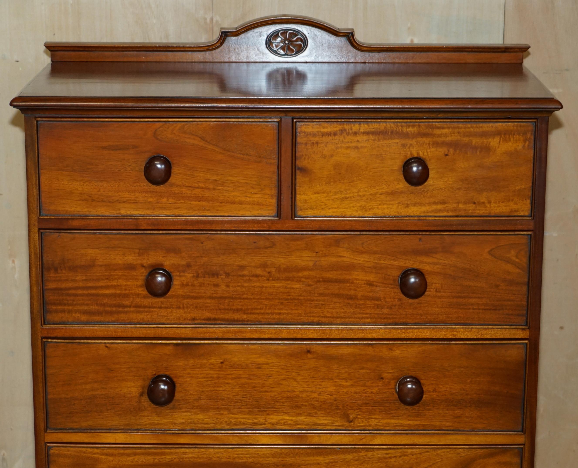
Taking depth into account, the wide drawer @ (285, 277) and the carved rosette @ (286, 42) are 1.9 feet apart.
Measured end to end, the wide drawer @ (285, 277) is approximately 3.0 feet.
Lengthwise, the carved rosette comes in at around 0.3 feet.
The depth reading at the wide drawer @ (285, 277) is 5.9 feet.
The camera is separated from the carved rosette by 6.9 feet.
